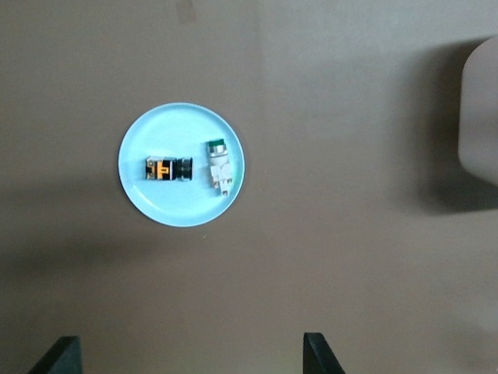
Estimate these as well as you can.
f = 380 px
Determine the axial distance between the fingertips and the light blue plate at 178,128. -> 0.399 meters.
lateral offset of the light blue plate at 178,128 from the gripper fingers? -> 0.050 meters to the left.
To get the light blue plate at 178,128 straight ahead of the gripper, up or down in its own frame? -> Up.
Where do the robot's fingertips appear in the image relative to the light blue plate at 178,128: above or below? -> Below.
